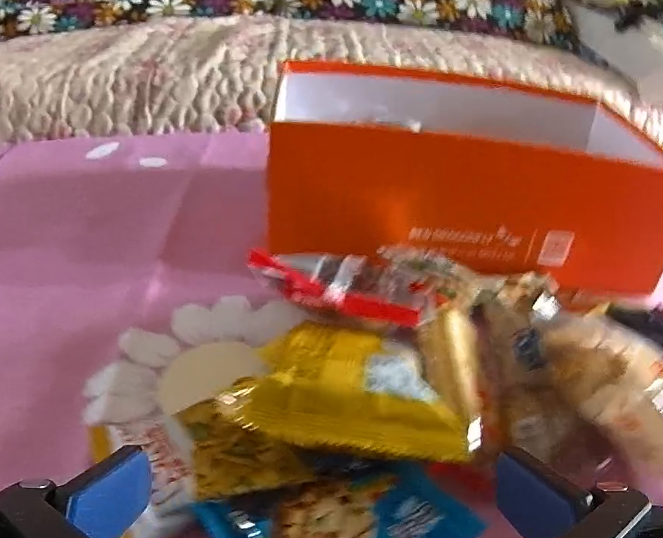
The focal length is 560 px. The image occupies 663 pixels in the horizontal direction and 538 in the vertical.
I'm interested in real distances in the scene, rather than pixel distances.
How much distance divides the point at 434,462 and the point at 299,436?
69 millimetres

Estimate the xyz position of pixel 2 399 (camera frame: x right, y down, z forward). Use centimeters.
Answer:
(-17.2, 6.5, 25.4)

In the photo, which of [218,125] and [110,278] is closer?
[110,278]

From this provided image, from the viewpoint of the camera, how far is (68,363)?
0.923ft

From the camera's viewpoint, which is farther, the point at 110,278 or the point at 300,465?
the point at 110,278

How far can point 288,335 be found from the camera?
0.771 ft

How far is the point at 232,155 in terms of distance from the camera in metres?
0.52

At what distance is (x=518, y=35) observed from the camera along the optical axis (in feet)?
3.99

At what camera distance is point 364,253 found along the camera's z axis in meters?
0.35

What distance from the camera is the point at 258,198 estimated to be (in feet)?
1.47

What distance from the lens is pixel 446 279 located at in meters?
0.29

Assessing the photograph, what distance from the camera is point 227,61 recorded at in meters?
0.87

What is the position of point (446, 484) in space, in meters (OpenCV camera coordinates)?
(0.051, 0.094, 0.232)

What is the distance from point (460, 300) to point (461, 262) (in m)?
0.08

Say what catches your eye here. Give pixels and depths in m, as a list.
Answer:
- blue cookie packet (346, 535): 0.186 m
- yellow packet (346, 399): 0.194 m

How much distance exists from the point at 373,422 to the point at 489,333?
0.13m

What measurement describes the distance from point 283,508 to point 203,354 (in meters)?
0.12

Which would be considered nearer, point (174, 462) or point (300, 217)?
point (174, 462)
